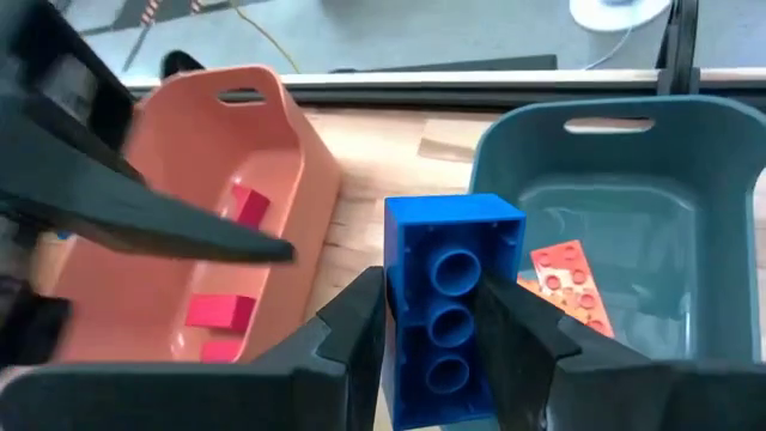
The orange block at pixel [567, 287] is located 174mm from the end effector's fingertips.
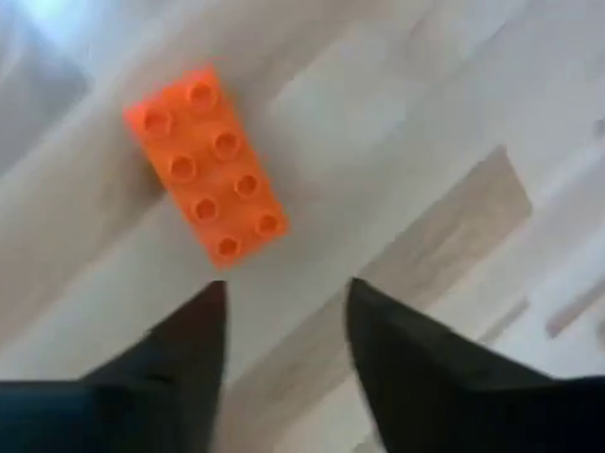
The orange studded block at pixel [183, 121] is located 65mm from the end effector's fingertips.
